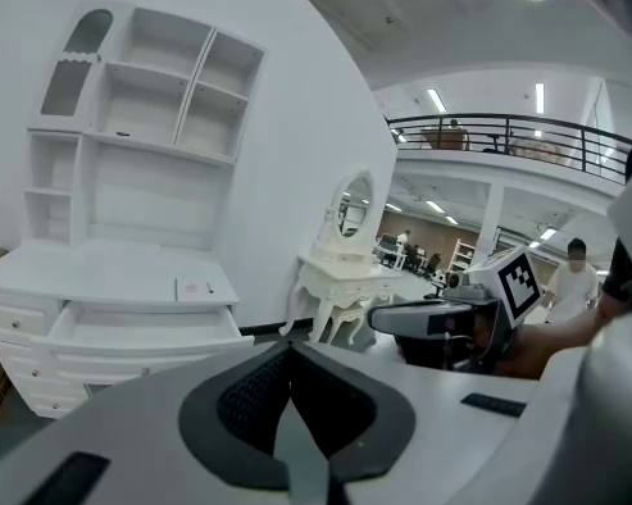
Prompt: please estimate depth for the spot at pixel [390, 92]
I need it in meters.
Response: The spot at pixel [390, 92] has a depth from the camera of 3.39 metres.

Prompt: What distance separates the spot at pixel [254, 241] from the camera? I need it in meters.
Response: The spot at pixel [254, 241] sits 1.27 metres from the camera.

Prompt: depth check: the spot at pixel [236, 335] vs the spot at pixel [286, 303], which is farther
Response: Of the pair the spot at pixel [236, 335] and the spot at pixel [286, 303], the one farther out is the spot at pixel [286, 303].

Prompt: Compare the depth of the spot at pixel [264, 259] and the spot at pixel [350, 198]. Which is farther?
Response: Of the spot at pixel [264, 259] and the spot at pixel [350, 198], the more remote from the camera is the spot at pixel [350, 198].

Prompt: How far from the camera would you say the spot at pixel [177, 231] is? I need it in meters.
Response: The camera sees the spot at pixel [177, 231] at a depth of 0.92 metres.

